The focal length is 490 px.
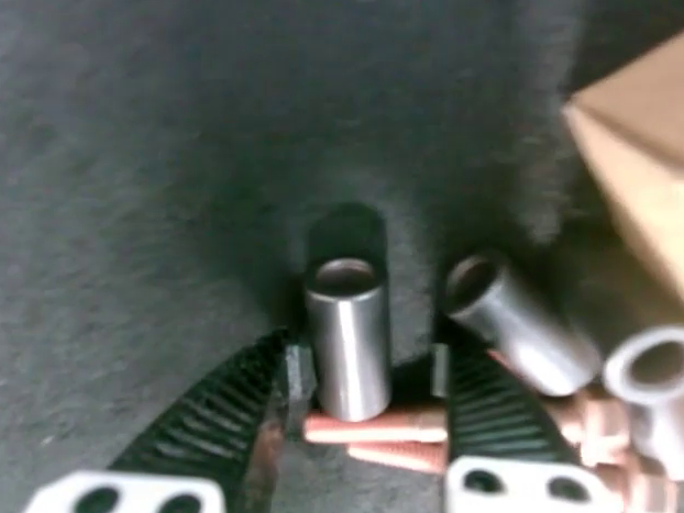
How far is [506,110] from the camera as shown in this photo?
0.090 meters

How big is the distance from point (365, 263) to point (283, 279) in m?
0.020

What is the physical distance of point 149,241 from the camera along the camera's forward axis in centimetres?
10.8

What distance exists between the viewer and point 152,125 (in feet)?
0.307

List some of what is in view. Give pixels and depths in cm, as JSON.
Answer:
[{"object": "steel sleeve", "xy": [348, 337], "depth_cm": 10.0}]

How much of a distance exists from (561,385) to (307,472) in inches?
3.12

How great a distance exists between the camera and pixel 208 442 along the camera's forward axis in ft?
0.283

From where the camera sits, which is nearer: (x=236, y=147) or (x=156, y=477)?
(x=156, y=477)

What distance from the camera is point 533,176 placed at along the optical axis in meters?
0.097

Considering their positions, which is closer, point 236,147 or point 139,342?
point 236,147

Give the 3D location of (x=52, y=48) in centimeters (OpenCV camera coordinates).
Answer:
(-5.0, -3.6, 8.7)

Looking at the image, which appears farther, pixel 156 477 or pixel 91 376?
pixel 91 376

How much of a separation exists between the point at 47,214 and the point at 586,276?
0.113 meters

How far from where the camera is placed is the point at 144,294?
4.59 inches

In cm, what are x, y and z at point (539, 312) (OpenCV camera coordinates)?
(4.2, 1.2, 10.6)

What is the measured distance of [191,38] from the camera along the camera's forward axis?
3.35 inches

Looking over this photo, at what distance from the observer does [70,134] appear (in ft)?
0.313

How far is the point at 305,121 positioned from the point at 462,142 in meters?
0.030
